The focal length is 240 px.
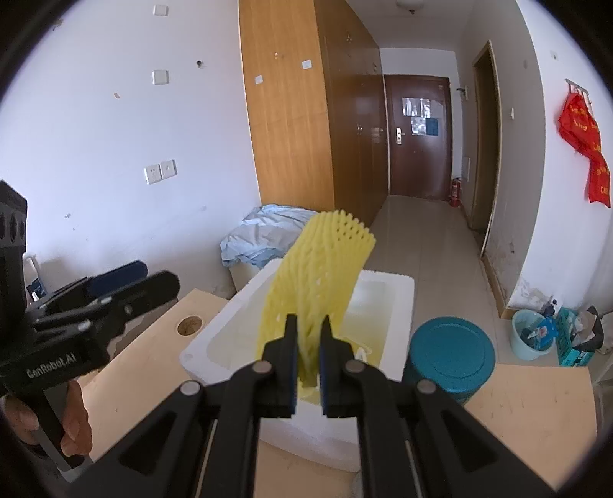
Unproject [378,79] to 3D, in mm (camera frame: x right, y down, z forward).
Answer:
(978, -2493, 2395)

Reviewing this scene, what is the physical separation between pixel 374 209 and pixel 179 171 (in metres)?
2.260

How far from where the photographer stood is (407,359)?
18.1cm

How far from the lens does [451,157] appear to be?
114.05 inches

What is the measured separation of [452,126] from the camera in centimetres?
264.4

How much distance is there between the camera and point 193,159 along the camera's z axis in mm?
1130

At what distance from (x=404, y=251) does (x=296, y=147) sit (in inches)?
53.77

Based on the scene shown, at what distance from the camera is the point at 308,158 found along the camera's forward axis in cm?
141.8

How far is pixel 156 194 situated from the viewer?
3.216ft

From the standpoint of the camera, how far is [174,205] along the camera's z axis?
42.96 inches

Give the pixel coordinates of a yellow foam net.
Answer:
(322,276)

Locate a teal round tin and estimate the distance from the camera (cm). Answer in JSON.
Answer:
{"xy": [450, 351], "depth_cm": 16.9}

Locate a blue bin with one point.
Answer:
(533, 333)

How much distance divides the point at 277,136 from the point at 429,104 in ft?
9.336

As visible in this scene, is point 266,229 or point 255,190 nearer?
point 266,229

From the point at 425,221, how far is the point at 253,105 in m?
2.339

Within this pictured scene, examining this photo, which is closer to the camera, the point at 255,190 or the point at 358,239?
the point at 358,239

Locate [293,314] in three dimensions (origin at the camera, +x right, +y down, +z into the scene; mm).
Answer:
(-7, 26, 112)

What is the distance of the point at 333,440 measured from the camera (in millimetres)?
117

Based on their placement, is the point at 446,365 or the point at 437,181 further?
the point at 437,181
